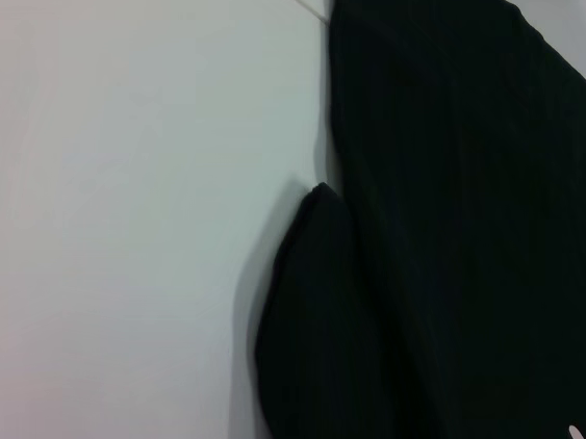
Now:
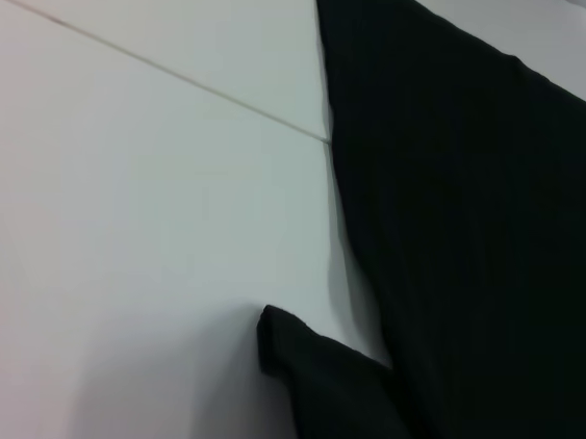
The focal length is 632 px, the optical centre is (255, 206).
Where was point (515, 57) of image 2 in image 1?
[516, 7]
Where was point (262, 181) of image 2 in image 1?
[252, 37]
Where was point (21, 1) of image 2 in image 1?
out of view
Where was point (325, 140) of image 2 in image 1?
[323, 19]
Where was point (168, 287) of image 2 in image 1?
[130, 108]
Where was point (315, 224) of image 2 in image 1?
[303, 98]
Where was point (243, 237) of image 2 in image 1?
[223, 85]
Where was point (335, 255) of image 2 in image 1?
[319, 135]
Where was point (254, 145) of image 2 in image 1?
out of view
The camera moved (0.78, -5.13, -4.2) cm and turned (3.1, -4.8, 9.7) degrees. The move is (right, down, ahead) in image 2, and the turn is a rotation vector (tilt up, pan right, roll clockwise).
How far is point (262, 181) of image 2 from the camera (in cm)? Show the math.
In image 1: (252, 37)
Lens distortion: small
With the camera's turn undone = (252, 37) rotated by (-3.1, 4.8, -9.7) degrees = (279, 71)
Parallax in y = 71 − 181 = -110 px
Pixels from centre = 71 − 206 = -135 px
Depth = (focal length × move down − pixels from centre × move ahead) ÷ parallax = (632 × (-5.13) − (-135) × (-4.2)) ÷ (-110) = (-3242.16 − 567) ÷ (-110) = -3809.16 ÷ (-110) = 34.6 cm
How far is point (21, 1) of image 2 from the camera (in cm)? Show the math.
In image 1: out of view, so can't triangulate
Depth by eye ≈ 33.3 cm
